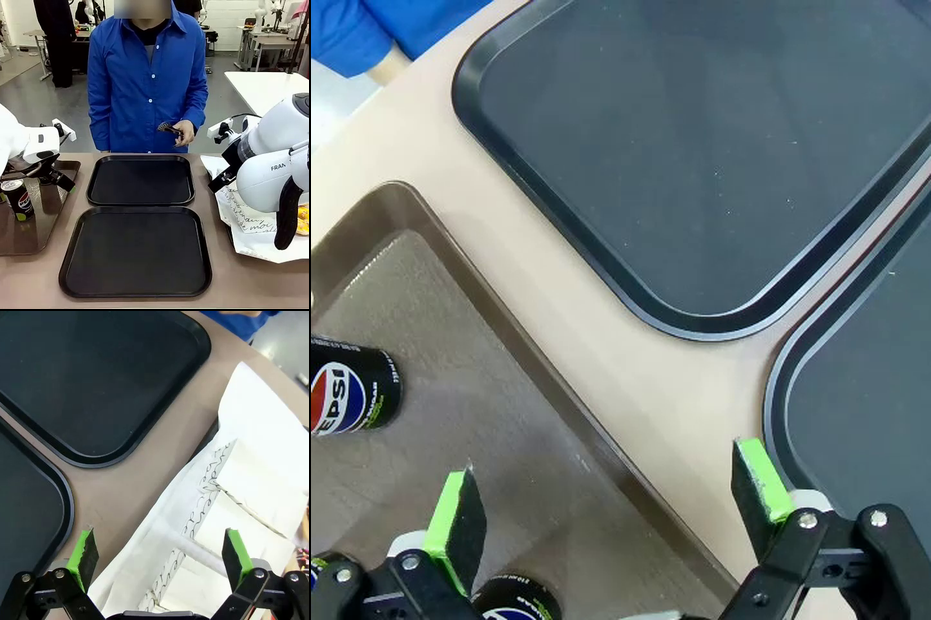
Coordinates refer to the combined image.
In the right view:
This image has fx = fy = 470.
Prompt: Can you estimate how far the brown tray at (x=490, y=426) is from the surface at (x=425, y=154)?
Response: 176 mm.

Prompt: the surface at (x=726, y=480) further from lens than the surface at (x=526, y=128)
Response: No.

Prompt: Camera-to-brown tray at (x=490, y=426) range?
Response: 241 mm.

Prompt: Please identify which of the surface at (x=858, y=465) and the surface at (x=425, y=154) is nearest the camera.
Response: The surface at (x=858, y=465).

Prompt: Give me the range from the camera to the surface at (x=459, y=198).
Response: 265 mm.

